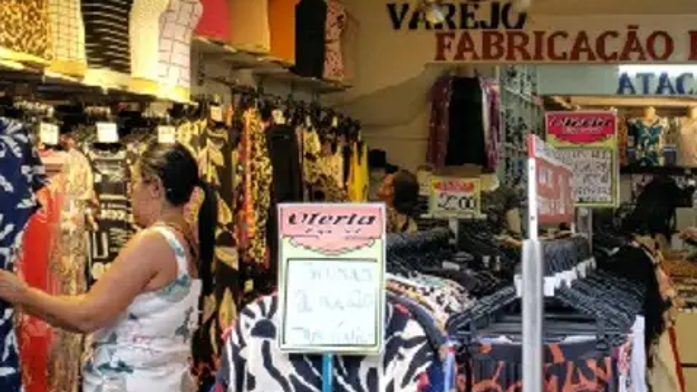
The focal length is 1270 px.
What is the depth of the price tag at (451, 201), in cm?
418.1
